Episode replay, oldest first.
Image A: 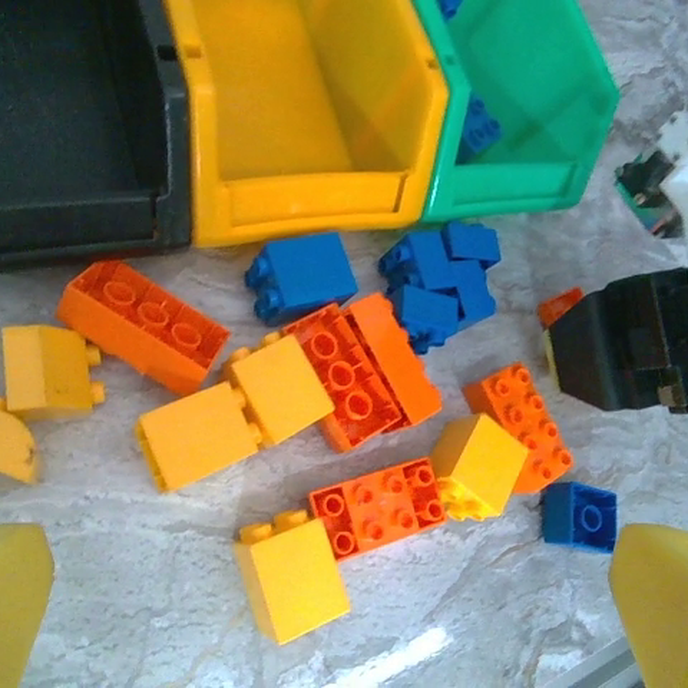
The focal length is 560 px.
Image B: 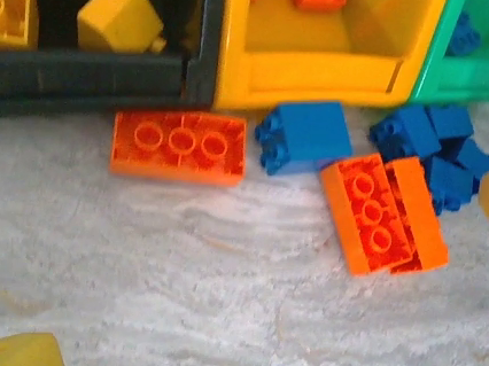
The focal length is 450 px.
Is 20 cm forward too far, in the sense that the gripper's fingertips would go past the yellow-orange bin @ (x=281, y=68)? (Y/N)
Y
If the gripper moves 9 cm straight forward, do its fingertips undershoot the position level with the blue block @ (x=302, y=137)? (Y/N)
Y
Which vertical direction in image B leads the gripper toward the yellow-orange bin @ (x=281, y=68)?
up
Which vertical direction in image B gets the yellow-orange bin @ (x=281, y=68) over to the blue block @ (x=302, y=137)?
down
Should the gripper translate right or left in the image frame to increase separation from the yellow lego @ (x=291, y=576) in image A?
right
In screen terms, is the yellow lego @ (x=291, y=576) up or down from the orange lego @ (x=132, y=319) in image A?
down
